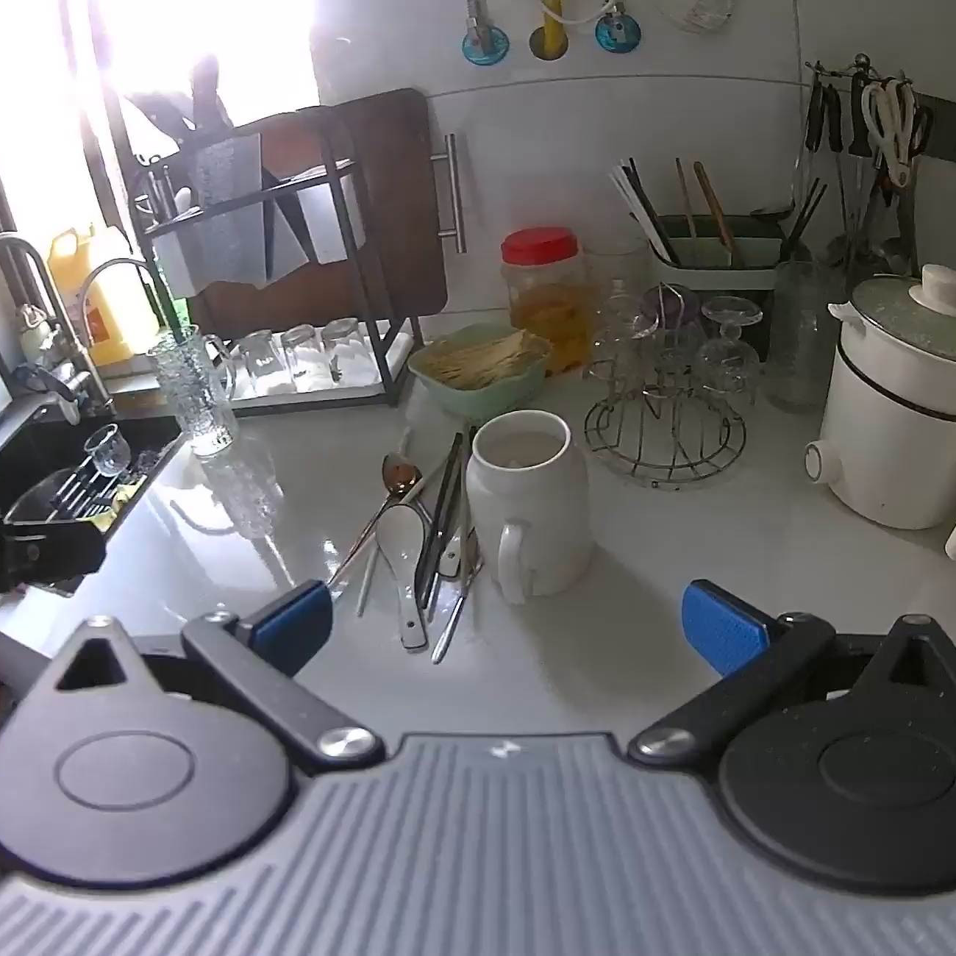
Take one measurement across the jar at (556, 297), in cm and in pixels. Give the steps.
Actual span ≈ 10.1 cm
Edges: (510, 307), (592, 291)
Apparent span = sqrt((592 - 510)^2 + (307 - 291)^2) = 84 px
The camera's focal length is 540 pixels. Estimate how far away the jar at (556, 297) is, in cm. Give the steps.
Distance from the camera = focal length * actual span / apparent span = 540 * 10.1 / 84 = 64.9 cm
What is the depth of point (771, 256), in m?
0.555
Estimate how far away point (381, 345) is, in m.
0.615
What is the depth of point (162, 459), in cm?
66.1
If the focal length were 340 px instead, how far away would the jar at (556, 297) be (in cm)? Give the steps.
Distance from the camera = focal length * actual span / apparent span = 340 * 10.1 / 84 = 40.9 cm
